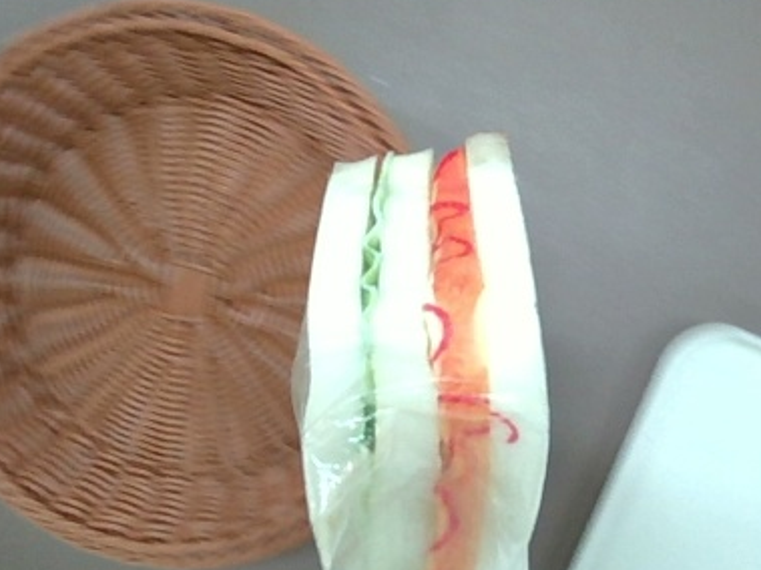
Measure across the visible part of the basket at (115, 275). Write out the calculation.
Physical span: about 28.5 cm
Edges: (65, 536), (196, 4)
Span in pixels = sqrt((196 - 65)^2 + (536 - 4)^2) = 548 px
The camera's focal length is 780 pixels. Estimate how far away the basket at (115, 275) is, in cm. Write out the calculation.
Depth = focal length * physical span / span in pixels = 780 * 28.5 / 548 = 40.6 cm
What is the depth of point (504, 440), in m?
0.15
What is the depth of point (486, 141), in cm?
19.3
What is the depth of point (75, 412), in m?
0.45
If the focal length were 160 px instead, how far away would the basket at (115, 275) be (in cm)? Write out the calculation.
Depth = focal length * physical span / span in pixels = 160 * 28.5 / 548 = 8.3 cm
